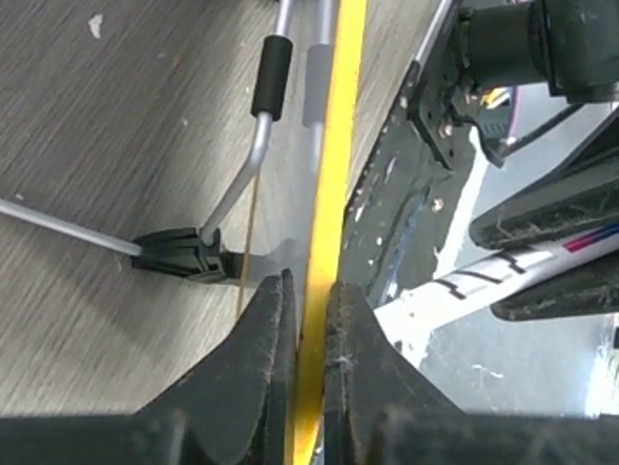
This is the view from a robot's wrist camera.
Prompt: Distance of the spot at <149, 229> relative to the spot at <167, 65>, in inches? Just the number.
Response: 3.1

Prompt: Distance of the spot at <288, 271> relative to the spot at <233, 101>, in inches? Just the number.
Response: 9.9

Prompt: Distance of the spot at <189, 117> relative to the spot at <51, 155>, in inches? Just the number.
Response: 3.1

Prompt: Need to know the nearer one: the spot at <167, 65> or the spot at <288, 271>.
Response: spot at <288, 271>

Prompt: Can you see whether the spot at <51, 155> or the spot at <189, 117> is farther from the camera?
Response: spot at <189, 117>

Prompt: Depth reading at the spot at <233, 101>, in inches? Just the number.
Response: 15.2

